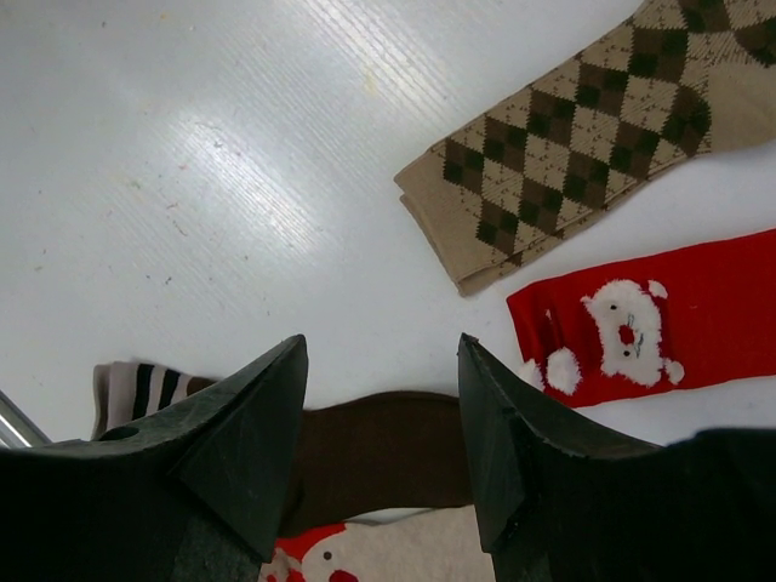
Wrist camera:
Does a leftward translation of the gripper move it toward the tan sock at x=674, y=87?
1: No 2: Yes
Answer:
1: No
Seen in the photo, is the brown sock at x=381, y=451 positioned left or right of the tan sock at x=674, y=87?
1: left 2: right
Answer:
1: left
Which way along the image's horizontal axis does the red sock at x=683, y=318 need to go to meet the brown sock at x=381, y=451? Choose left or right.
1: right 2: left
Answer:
2: left
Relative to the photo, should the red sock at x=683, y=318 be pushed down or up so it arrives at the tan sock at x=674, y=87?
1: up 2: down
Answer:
1: up
